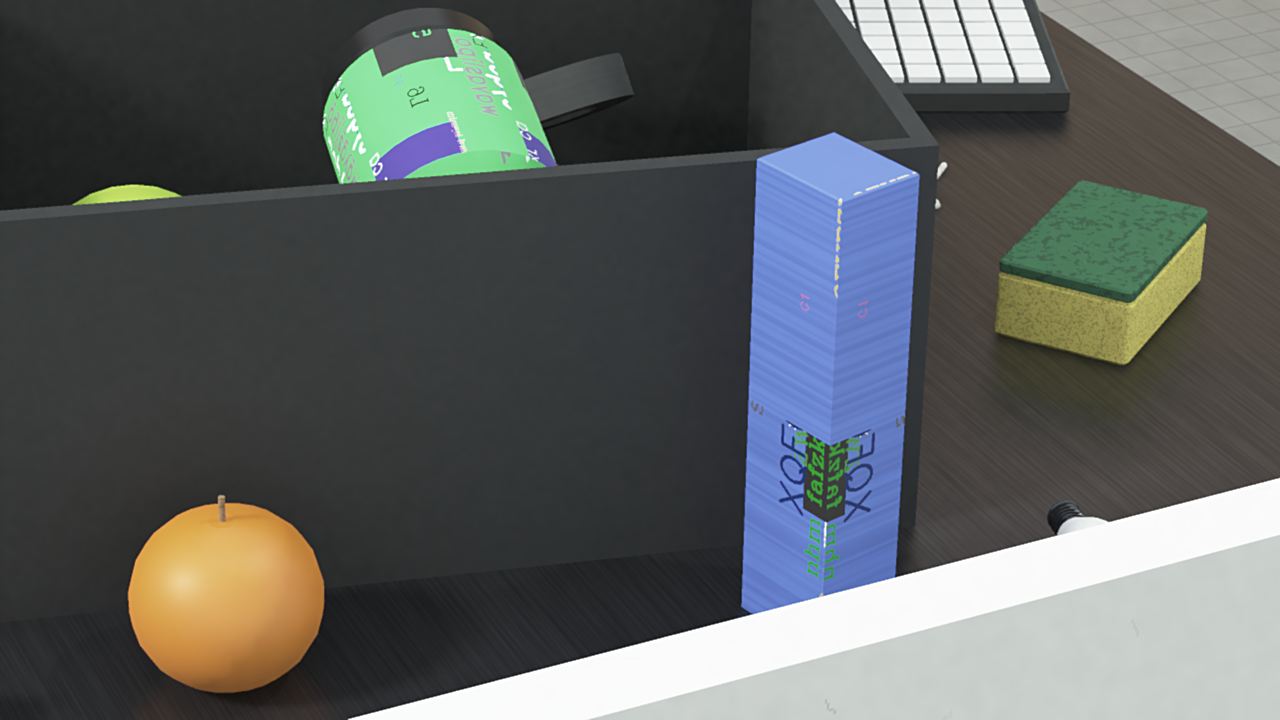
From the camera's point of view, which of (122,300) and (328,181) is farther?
(328,181)

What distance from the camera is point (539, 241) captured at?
1.22 m

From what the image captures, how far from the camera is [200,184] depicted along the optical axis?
1.46 meters

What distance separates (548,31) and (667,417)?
25.8cm

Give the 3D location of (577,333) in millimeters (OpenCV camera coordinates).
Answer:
(-24, -10, 1243)

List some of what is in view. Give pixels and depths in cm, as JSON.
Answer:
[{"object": "box", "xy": [827, 370], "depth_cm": 117.7}]

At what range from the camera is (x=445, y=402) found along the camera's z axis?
1245mm

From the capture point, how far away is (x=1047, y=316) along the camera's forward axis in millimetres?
1449

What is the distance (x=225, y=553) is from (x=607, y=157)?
382 millimetres

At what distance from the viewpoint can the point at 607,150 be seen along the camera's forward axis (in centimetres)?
149.2

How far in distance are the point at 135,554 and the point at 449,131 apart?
0.20 m

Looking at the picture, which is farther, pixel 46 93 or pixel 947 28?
pixel 947 28

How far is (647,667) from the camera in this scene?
2.189 feet

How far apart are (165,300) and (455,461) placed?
0.13m

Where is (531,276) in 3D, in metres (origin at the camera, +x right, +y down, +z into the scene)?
(-0.041, -0.032, 1.227)

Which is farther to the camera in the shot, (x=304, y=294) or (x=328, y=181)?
(x=328, y=181)

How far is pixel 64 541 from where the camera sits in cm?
123.7

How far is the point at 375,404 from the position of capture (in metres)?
1.24
